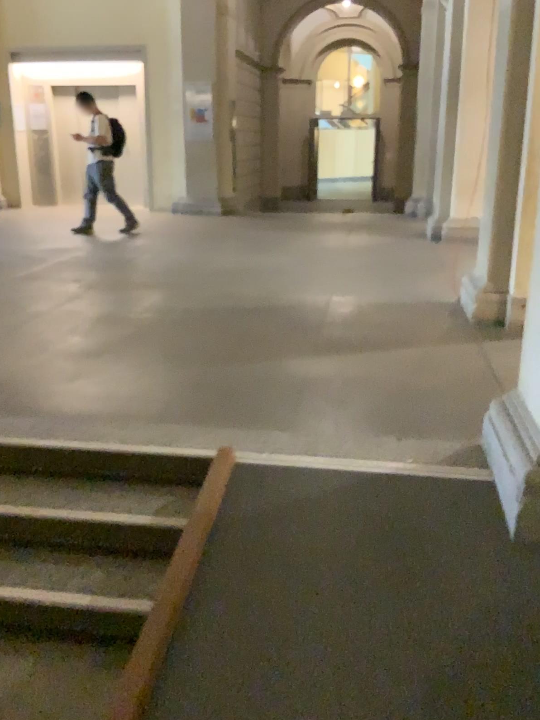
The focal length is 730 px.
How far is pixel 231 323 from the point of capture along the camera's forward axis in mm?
4876

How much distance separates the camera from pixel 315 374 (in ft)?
12.8

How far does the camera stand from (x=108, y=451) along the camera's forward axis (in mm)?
3004

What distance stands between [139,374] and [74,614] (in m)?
1.59

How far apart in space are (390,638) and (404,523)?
1.80 ft

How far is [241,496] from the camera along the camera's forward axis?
2.66 metres

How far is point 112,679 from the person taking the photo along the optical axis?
2.29m

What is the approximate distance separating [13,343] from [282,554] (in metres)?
2.72

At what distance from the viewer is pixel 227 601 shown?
215cm

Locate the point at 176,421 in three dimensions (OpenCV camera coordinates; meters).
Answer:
(-0.42, 0.28, 3.28)

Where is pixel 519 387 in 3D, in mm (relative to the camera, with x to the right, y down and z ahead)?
(917, 101, 2681)

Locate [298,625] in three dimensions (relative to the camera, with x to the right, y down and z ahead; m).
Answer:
(0.08, 0.74, 2.05)

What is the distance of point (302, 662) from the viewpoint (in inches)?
75.8

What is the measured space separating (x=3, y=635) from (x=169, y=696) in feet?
3.02

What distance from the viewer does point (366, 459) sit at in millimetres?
2921

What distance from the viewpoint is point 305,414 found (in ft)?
11.0

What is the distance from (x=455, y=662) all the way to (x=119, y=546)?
1340 mm
